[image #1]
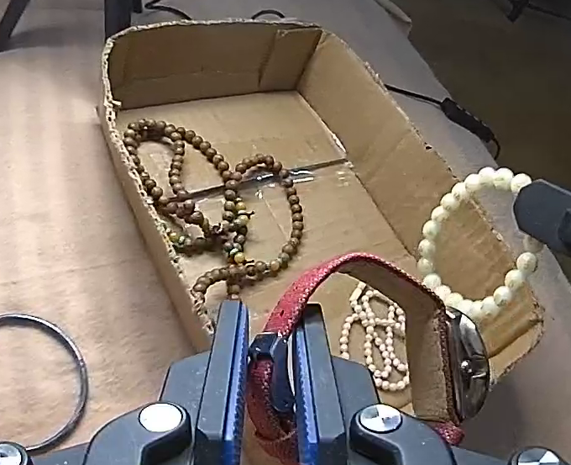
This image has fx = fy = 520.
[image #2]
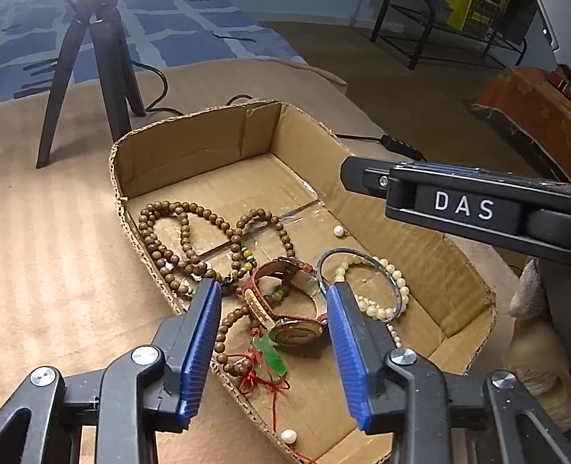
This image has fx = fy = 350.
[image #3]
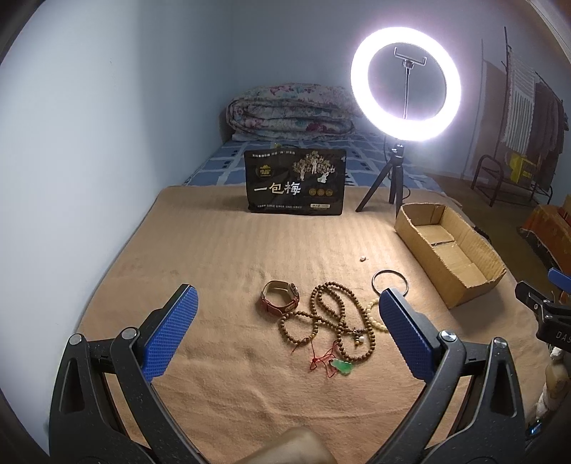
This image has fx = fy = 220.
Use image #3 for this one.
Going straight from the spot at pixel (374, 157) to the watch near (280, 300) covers 90.6cm.
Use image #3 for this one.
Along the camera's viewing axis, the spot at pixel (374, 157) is 98.5cm out.
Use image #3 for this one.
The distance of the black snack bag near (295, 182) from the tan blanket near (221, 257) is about 24.5cm.
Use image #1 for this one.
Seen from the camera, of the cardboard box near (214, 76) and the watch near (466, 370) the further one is the cardboard box.
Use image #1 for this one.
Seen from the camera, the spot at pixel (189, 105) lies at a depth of 34.7cm.
